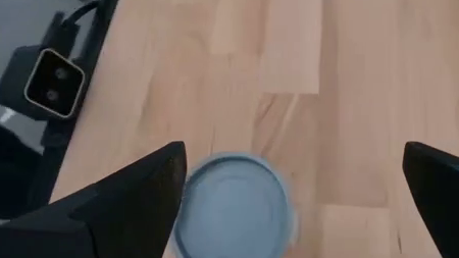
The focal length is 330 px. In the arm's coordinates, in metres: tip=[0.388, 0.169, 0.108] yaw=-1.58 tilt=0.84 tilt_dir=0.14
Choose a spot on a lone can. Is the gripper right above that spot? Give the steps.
Lone can: pixel (234, 224)
Spot straight below the gripper: (314, 205)
Gap right in the image ≈ -0.038 m
Gap up in the image ≈ -0.016 m
Image right, in the arm's axes = (cos(yaw), sin(yaw)) = (cos(-1.58), sin(-1.58)) = (-0.009, -1.000)
Image up, in the arm's axes = (-sin(yaw), cos(yaw)) = (1.000, -0.009)
Move = gap right * image right + gap up * image up = -0.038 * (-0.009, -1.000) + (-0.016) * (1.000, -0.009) = (-0.016, 0.038) m
New position = tip + move = (0.388, 0.169) + (-0.016, 0.038) = (0.372, 0.207) m
Distance to move = sqrt((-0.016)^2 + 0.038^2) = 0.041 m
Lined up (within 0.02 m)? 0.041 >= 0.02, so no
